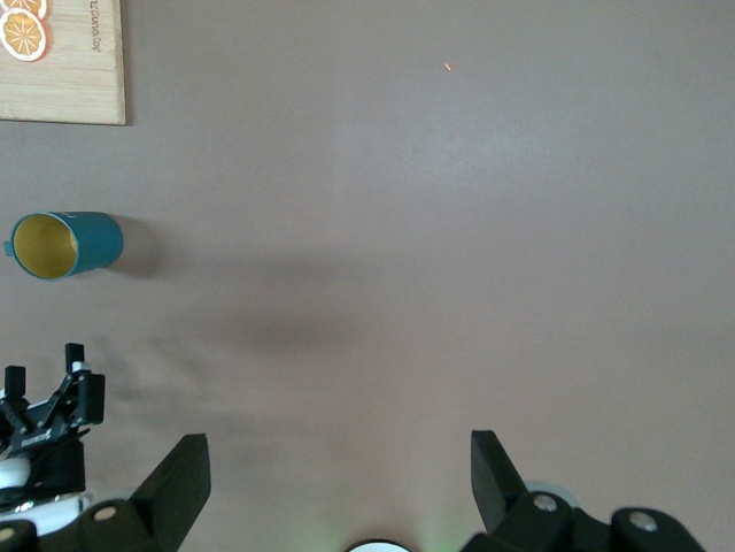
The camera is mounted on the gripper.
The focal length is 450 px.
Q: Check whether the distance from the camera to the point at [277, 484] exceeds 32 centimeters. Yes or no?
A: Yes
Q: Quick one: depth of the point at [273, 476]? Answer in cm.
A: 66.8 centimeters
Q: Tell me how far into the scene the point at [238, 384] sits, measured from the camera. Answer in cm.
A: 64.3 centimeters
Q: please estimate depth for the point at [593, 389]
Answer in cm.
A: 62.8 centimeters
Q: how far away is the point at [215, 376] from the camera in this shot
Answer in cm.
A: 64.1 centimeters
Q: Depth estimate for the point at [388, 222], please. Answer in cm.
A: 59.3 centimeters
